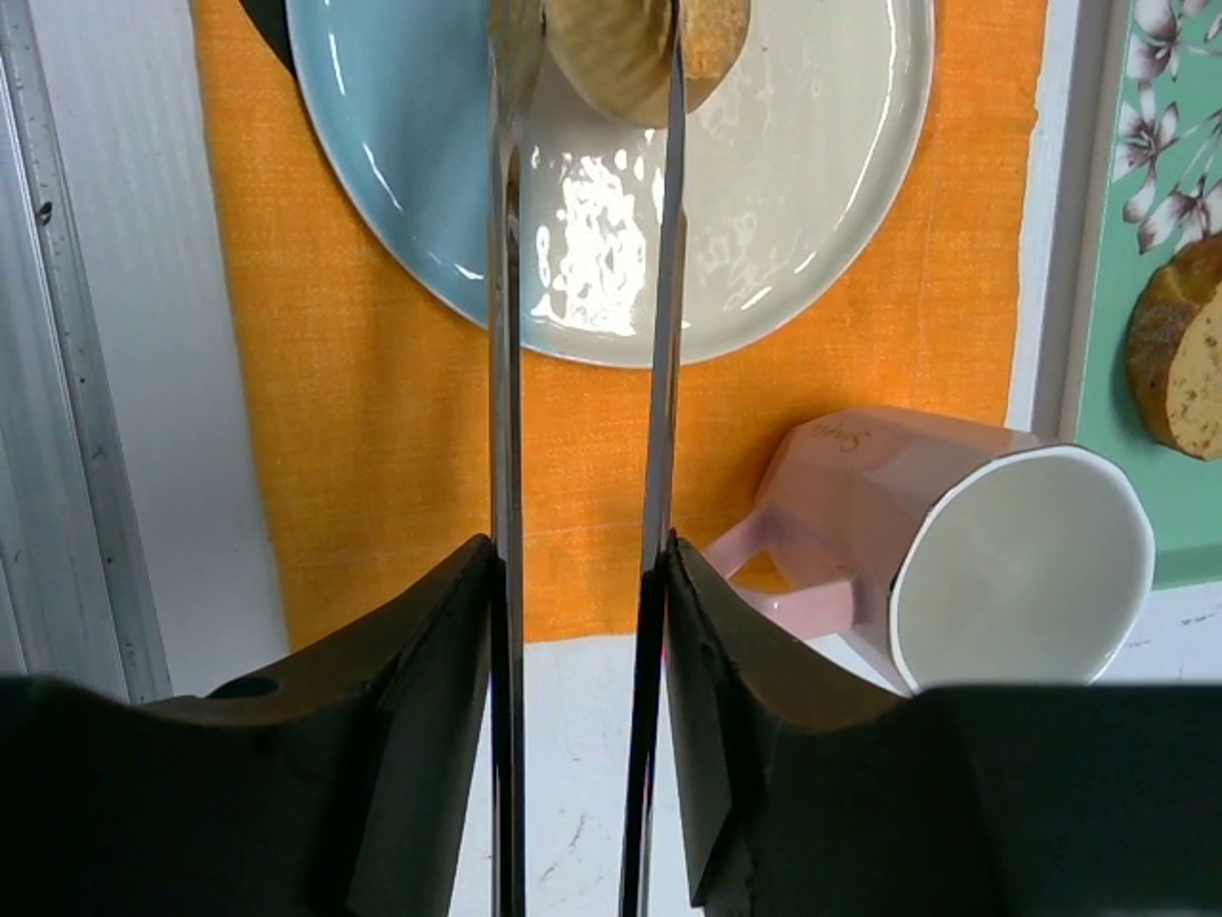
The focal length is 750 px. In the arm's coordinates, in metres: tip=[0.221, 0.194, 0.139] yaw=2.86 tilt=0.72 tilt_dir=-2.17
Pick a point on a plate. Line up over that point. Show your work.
Plate: at (764, 191)
Where the gripper would land: (508, 455)
Error right in the image ~ 0.092 m
Error up in the image ~ 0.089 m
Image right, in the arm's axes = (cos(yaw), sin(yaw)) = (cos(2.86), sin(2.86)) = (-0.961, 0.278)
Image up, in the arm's axes = (-sin(yaw), cos(yaw)) = (-0.278, -0.961)
Move = error right * image right + error up * image up = 0.092 * (-0.961, 0.278) + 0.089 * (-0.278, -0.961) = (-0.113, -0.060) m
Goal = tip + move = (0.221, 0.194) + (-0.113, -0.060) = (0.108, 0.134) m
Length of the move = sqrt((-0.113)**2 + (-0.060)**2) = 0.128 m
Lined up before moving (within 0.02 m)? 0.128 >= 0.02, so no
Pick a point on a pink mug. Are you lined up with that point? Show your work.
Pink mug: at (1012, 574)
Where the gripper would land: (508, 455)
Error right in the image ~ 0.137 m
Error up in the image ~ -0.027 m
Image right, in the arm's axes = (cos(yaw), sin(yaw)) = (cos(2.86), sin(2.86)) = (-0.961, 0.278)
Image up, in the arm's axes = (-sin(yaw), cos(yaw)) = (-0.278, -0.961)
Move = error right * image right + error up * image up = 0.137 * (-0.961, 0.278) + (-0.027) * (-0.278, -0.961) = (-0.124, 0.064) m
Goal = tip + move = (0.221, 0.194) + (-0.124, 0.064) = (0.097, 0.258) m
Length of the move = sqrt((-0.124)**2 + 0.064**2) = 0.140 m
Lined up (within 0.02 m)? 0.140 >= 0.02, so no
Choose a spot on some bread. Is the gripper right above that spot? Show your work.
Bread: at (611, 48)
Where the gripper would land: (508, 455)
Error right in the image ~ 0.021 m
Error up in the image ~ 0.113 m
Image right, in the arm's axes = (cos(yaw), sin(yaw)) = (cos(2.86), sin(2.86)) = (-0.961, 0.278)
Image up, in the arm's axes = (-sin(yaw), cos(yaw)) = (-0.278, -0.961)
Move = error right * image right + error up * image up = 0.021 * (-0.961, 0.278) + 0.113 * (-0.278, -0.961) = (-0.052, -0.103) m
Goal = tip + move = (0.221, 0.194) + (-0.052, -0.103) = (0.169, 0.091) m
Length of the move = sqrt((-0.052)**2 + (-0.103)**2) = 0.115 m
Lined up (within 0.02 m)? 0.115 >= 0.02, so no
